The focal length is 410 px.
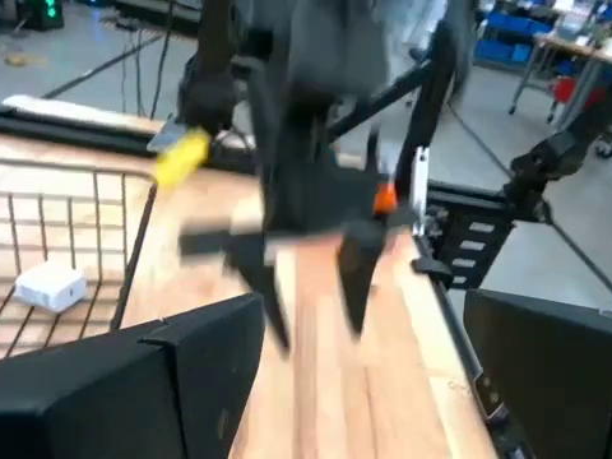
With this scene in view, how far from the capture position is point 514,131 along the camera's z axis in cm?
425.3

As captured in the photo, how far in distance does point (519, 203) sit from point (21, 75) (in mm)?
3703

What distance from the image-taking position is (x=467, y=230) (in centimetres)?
76.8

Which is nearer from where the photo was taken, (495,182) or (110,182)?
(110,182)

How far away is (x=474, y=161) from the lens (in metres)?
3.41

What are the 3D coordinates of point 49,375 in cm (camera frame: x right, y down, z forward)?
(-2.9, 1.6, 4.7)

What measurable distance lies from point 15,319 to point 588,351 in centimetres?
46.0

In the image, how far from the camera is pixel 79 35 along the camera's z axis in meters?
4.42

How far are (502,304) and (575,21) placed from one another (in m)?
5.41

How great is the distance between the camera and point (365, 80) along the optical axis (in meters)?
0.23

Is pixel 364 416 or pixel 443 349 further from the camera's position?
pixel 443 349

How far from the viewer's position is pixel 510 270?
2.18 m

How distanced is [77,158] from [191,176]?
0.573ft

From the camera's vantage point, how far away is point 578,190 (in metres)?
3.45

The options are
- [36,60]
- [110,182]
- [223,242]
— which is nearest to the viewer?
[223,242]

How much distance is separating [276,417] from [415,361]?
0.542ft

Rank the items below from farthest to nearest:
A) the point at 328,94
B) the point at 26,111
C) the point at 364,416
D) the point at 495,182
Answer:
the point at 495,182, the point at 26,111, the point at 364,416, the point at 328,94

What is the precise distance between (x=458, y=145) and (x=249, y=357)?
393.2cm

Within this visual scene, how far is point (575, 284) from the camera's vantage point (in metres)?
2.19

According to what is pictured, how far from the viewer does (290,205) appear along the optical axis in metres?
0.28

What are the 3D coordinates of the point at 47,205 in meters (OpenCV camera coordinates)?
(-0.332, -0.030, 0.542)

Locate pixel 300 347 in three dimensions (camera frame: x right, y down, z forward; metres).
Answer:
(-0.006, 0.121, 0.424)
